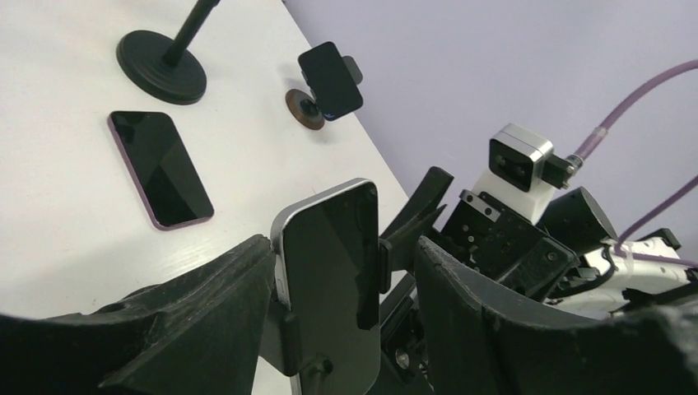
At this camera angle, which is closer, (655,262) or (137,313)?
(137,313)

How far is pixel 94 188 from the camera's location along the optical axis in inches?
13.54

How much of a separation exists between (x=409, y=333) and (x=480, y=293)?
1.710 ft

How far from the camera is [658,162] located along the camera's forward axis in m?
0.638

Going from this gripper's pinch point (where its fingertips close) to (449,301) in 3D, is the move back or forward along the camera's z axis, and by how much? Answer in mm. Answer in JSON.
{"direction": "back", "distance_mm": 57}

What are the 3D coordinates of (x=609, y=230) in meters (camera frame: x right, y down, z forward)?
(0.218, 0.025, 0.301)

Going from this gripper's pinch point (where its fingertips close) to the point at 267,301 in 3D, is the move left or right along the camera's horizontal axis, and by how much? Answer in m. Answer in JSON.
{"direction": "left", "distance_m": 0.029}

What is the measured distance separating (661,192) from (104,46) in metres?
0.911

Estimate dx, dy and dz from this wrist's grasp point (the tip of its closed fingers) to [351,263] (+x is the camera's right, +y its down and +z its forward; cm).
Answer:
(0.4, 1.7, 4.5)

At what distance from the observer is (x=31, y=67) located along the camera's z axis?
355 millimetres

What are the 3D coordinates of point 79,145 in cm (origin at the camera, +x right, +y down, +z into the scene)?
(-27.4, -5.6, 35.3)

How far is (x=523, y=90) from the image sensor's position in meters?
0.710

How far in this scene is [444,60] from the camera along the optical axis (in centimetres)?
76.6

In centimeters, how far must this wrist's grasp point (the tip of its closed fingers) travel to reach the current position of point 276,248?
2.9

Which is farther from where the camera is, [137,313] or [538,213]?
[538,213]

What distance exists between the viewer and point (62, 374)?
48mm

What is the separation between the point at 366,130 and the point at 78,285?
69.7cm

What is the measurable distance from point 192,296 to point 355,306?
0.135 meters

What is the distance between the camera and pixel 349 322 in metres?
0.204

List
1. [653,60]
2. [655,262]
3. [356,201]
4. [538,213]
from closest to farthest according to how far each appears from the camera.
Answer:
1. [356,201]
2. [538,213]
3. [655,262]
4. [653,60]

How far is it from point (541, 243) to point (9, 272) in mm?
397

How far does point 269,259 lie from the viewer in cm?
14.0

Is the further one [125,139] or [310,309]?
[125,139]

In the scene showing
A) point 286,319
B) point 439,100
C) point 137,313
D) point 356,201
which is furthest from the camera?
point 439,100

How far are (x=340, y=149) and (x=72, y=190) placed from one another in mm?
470

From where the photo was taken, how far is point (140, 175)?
377 millimetres

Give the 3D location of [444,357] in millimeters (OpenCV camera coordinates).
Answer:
(25, 43, 97)
